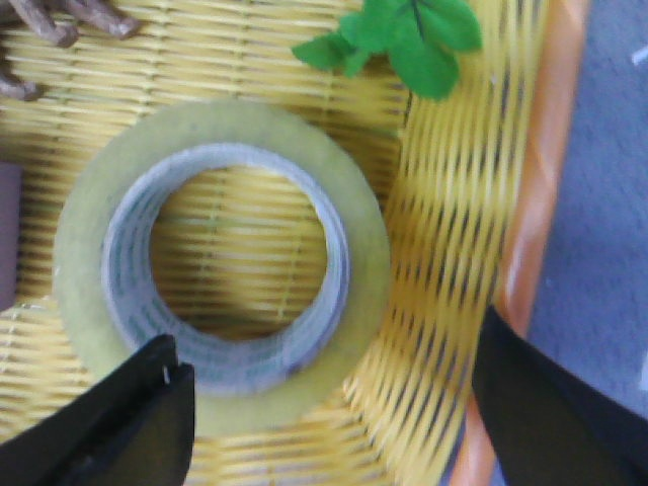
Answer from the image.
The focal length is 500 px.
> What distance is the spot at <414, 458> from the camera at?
About 0.18 m.
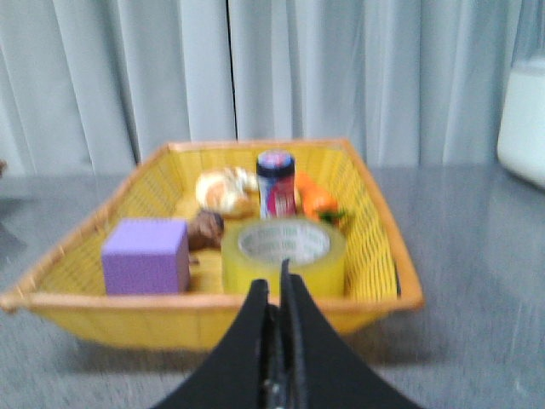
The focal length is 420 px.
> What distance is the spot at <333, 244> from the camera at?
About 0.37 m.
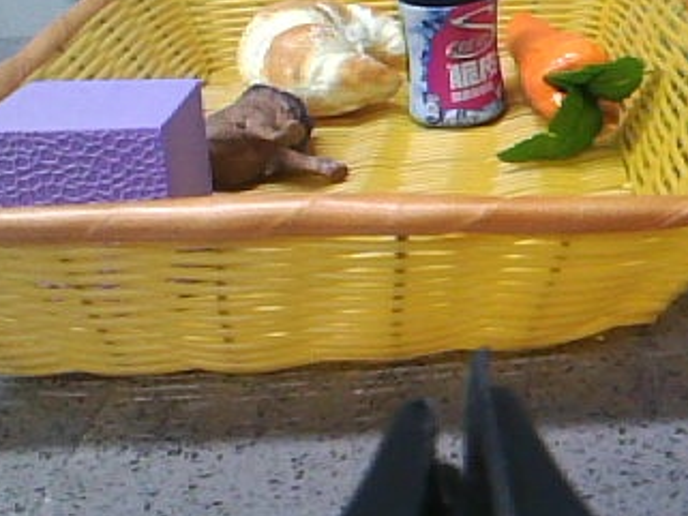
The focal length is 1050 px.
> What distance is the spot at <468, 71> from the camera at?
About 0.48 m.
